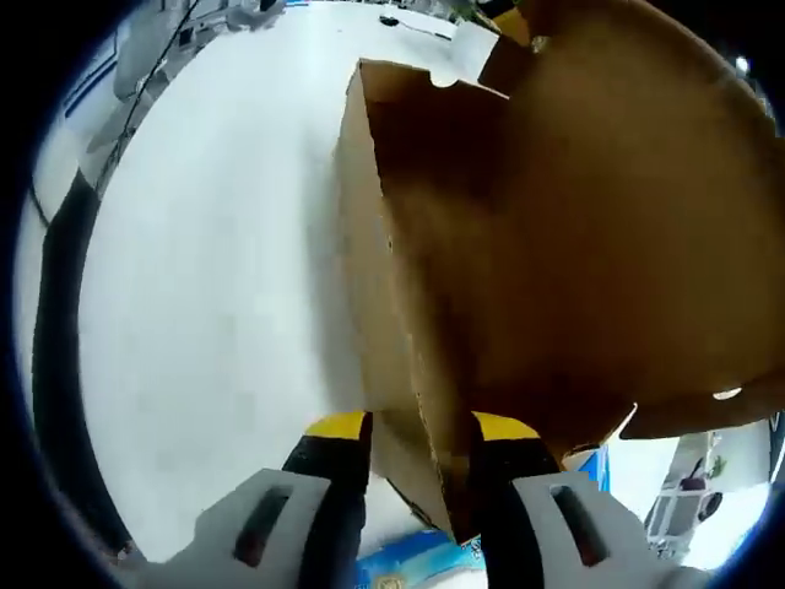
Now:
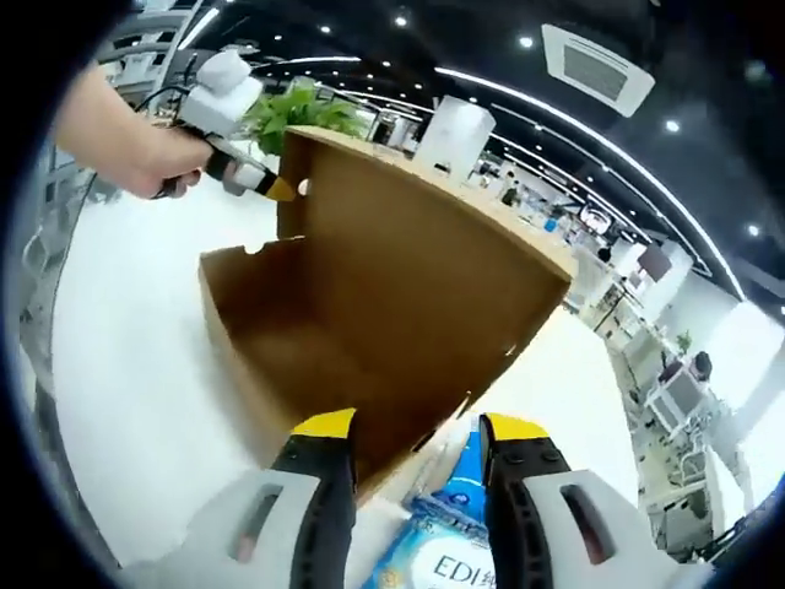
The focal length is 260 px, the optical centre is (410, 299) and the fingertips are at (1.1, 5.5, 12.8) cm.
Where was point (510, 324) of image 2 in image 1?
[743, 368]
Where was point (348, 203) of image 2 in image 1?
[595, 81]
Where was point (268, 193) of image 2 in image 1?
[495, 18]
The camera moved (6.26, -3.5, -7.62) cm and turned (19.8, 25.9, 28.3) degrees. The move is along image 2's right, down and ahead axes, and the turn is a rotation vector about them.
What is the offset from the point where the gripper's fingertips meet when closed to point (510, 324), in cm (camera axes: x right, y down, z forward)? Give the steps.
In image 1: (743, 368)
Lens distortion: too large to triangulate
Depth ≈ 17.1 cm
Right of the camera ≈ 6.9 cm
Down from the camera ≈ 1.8 cm
From the fingertips = (right, down, depth) - fingertips = (6.9, 1.8, 17.1) - (1.1, 5.5, 12.8) = (5.8, -3.7, 4.3) cm
Would the fingertips close on that exact spot? no
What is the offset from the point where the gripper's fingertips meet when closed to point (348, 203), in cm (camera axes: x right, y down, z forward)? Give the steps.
In image 1: (595, 81)
Lens distortion: too large to triangulate
Depth ≈ 23.7 cm
Right of the camera ≈ -6.1 cm
Down from the camera ≈ -9.4 cm
From the fingertips = (right, down, depth) - fingertips = (-6.1, -9.4, 23.7) - (1.1, 5.5, 12.8) = (-7.2, -14.9, 10.9) cm
Would the fingertips close on that exact spot? no
